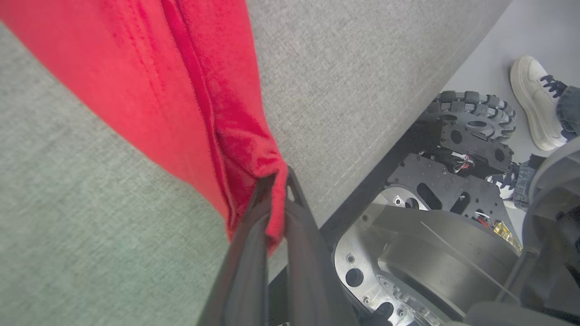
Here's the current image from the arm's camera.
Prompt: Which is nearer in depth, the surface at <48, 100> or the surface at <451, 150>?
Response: The surface at <48, 100>

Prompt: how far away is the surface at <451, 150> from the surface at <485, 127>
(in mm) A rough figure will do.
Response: Roughly 115 millimetres

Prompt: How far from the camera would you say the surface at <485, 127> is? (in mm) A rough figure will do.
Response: Roughly 406 millimetres

